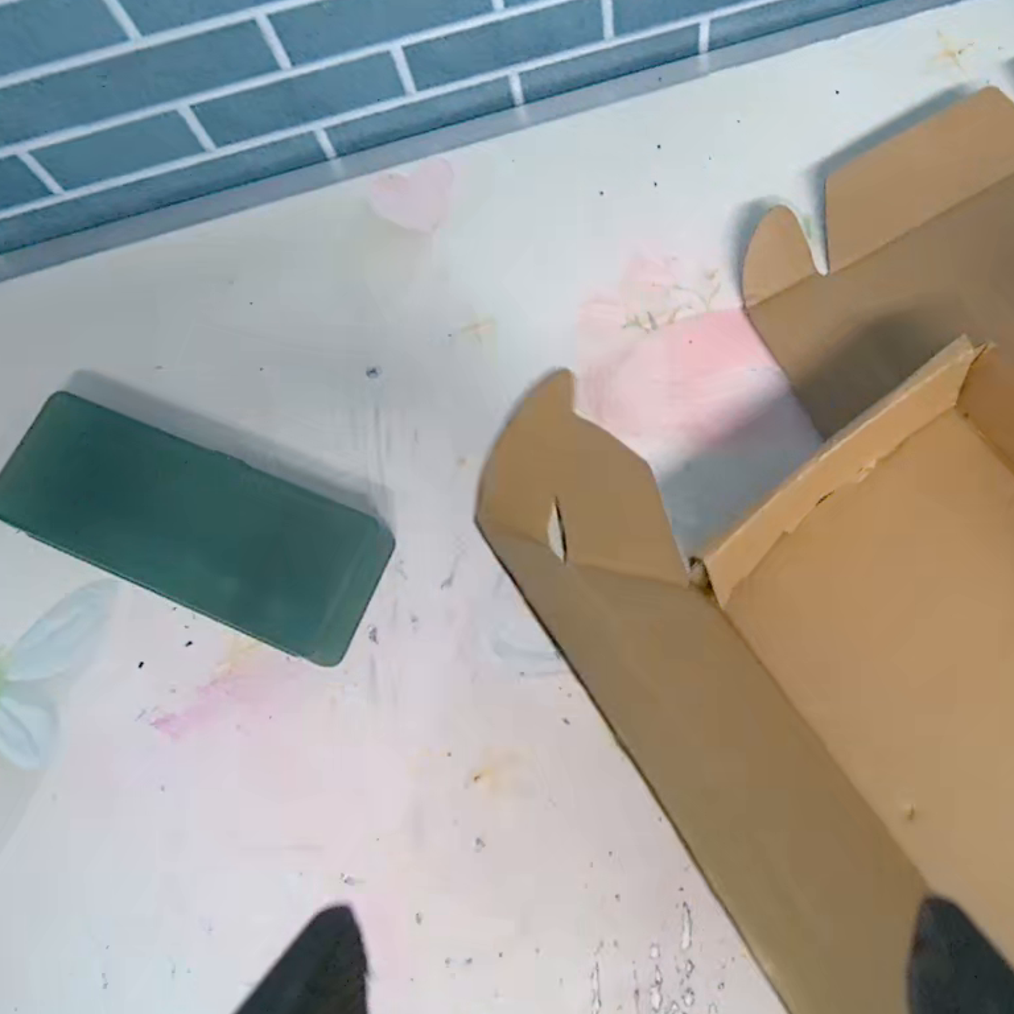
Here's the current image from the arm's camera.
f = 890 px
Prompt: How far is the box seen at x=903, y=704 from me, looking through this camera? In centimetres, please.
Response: 40.7 cm.

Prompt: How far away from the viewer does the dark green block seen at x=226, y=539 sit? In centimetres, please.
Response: The depth is 43.0 cm.

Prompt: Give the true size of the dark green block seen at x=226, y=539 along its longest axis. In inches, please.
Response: Estimated 7.9 in.

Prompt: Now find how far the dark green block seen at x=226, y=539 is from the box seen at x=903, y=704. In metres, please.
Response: That's roughly 0.329 m.

